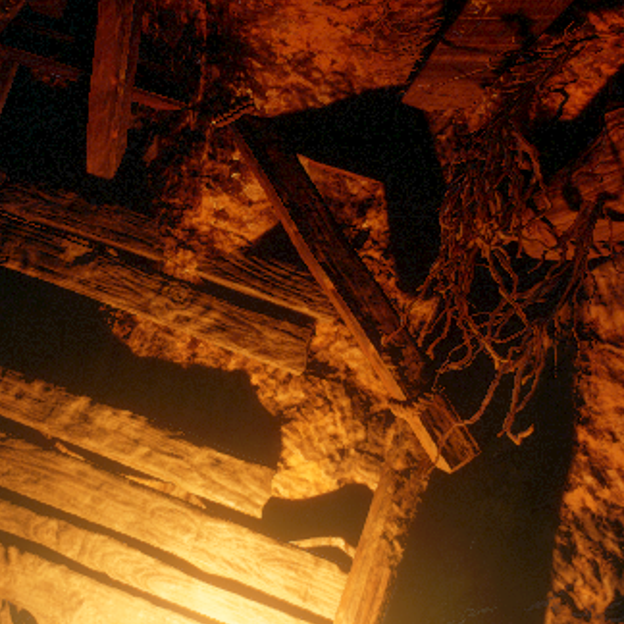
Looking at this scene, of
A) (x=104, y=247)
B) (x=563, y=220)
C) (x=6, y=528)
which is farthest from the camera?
(x=104, y=247)

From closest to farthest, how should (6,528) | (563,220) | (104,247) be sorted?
(563,220), (6,528), (104,247)

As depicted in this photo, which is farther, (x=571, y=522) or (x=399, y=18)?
(x=571, y=522)

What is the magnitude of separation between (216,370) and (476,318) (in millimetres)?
1291

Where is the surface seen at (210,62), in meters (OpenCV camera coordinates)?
(-0.47, -1.15, 2.70)

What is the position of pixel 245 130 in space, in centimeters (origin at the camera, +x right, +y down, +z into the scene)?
(-32, -84, 275)

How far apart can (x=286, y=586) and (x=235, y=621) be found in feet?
0.94

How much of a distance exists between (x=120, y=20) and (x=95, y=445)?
2.01 meters

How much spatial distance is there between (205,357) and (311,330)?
0.58 metres

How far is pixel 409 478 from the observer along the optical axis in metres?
2.91

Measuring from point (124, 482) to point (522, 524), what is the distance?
199 centimetres

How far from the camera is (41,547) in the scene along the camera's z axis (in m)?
3.27

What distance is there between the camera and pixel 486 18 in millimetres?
2138

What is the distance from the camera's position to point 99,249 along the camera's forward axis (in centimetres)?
325

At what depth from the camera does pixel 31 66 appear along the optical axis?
2.91 m

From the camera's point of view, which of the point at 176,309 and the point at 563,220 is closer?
the point at 563,220

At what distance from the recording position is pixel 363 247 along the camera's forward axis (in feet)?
10.3

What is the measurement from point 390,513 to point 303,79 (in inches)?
76.1

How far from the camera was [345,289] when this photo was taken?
277 cm

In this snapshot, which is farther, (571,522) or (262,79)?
(571,522)

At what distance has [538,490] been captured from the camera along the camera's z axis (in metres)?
3.47

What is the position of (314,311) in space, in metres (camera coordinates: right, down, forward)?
(-0.01, -0.02, 3.17)

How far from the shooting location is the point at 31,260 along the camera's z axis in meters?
2.98
